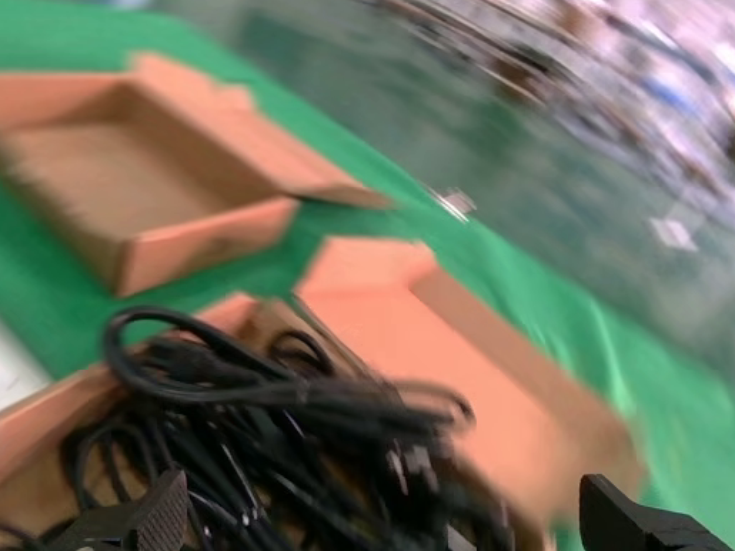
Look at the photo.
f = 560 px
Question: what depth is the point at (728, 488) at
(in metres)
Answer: Around 0.508 metres

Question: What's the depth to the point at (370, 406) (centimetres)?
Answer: Around 32.8 centimetres

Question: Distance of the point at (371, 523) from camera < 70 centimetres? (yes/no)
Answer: Yes

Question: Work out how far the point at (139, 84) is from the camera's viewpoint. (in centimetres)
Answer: Around 59.7 centimetres

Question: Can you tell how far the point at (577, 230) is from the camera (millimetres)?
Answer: Around 2858 millimetres

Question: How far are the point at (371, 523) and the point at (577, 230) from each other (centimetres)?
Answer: Around 279.5 centimetres

